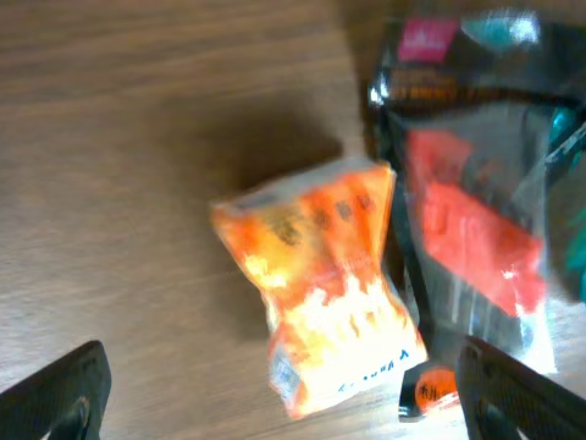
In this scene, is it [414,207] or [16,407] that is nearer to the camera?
[16,407]

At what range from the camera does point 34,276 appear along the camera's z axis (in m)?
0.13

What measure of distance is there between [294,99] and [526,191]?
0.07 metres

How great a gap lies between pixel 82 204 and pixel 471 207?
117 millimetres

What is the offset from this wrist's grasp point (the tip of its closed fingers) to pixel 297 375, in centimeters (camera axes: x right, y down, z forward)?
(0.4, 1.0, 1.7)

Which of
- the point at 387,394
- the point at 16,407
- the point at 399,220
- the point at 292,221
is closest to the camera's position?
the point at 16,407

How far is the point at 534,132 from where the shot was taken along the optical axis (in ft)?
0.38

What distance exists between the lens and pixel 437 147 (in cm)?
11.4

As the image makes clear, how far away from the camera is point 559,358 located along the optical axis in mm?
184

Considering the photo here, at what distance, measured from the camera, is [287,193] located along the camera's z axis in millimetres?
106

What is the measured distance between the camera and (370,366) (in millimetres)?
115

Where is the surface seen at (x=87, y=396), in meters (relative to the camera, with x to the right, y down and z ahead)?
(-0.044, 0.038, 0.084)

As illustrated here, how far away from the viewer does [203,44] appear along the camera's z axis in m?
0.11

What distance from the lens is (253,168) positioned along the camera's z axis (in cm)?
12.8

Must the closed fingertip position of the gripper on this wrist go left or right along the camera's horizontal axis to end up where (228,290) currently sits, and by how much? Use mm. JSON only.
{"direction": "left", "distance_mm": 20}

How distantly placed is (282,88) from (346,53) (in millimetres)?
22

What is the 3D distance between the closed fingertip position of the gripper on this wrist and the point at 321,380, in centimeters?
2.4

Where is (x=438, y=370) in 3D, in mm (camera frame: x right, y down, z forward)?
(48, 50, 131)

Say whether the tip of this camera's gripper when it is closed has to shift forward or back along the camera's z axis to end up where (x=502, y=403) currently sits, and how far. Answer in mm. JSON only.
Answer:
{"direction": "back", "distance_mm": 19}

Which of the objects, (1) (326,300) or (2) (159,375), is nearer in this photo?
(1) (326,300)

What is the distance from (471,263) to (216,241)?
8.1 centimetres

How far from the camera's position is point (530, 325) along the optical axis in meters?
0.12

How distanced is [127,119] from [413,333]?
0.349 ft

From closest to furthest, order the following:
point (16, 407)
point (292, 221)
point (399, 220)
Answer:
point (16, 407), point (292, 221), point (399, 220)

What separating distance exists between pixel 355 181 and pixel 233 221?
0.03m

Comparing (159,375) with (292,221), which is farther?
(159,375)

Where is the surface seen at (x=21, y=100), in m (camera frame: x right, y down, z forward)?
(-0.076, -0.033, 0.109)
